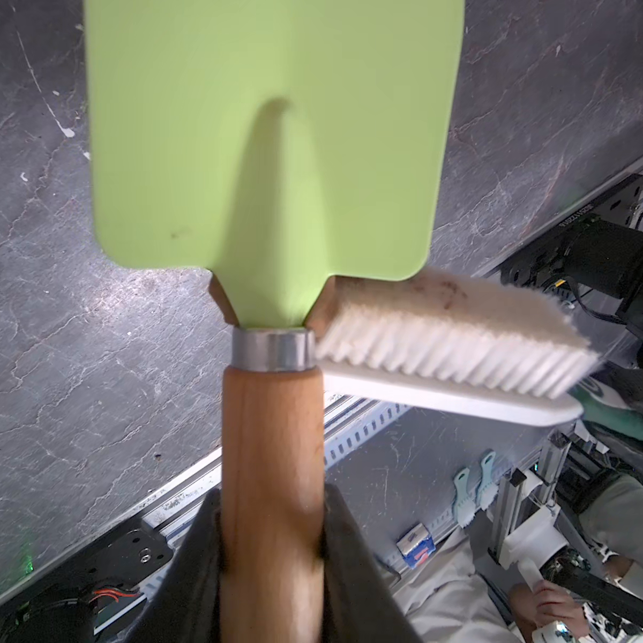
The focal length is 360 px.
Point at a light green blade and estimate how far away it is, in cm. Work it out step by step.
Pixel: (271, 112)
Opposite edges: (92, 163), (440, 163)
Size in pixels = 440 − 92 = 348 px
Physical size ≈ 7.0 cm
Depth = focal length × physical size ÷ size in pixels = 360 × 7.0 ÷ 348 = 7.2 cm
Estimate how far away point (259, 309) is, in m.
0.073
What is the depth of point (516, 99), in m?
0.274
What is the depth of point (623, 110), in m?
0.338
